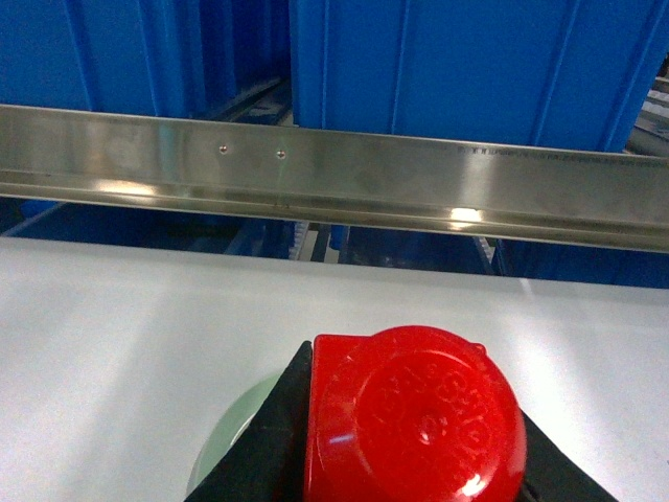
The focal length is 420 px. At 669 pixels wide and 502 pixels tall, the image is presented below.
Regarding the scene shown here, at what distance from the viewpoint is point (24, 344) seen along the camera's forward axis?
1.321 feet

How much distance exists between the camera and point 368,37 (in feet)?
1.166

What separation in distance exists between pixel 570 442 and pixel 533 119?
0.950ft

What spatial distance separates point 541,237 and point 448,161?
0.136m

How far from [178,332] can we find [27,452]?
0.148 meters

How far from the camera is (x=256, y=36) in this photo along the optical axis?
0.533 metres

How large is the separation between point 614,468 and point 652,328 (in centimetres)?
19.7

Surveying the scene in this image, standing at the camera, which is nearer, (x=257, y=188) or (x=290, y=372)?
(x=290, y=372)

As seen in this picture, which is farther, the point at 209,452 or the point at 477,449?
the point at 209,452

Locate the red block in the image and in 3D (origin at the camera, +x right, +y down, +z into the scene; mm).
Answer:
[413, 417], at (10, 23, 61)

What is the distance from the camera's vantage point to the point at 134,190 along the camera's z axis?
1.472 feet

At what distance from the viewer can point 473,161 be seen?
0.394 meters

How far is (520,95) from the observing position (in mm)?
374

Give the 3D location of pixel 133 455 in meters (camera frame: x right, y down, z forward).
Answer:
(-0.165, 0.156, 0.328)

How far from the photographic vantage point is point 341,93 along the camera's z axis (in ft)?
1.249

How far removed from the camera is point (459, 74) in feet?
1.204

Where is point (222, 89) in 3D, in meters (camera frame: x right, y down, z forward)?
(-0.130, -0.182, 0.450)

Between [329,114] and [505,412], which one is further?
[329,114]
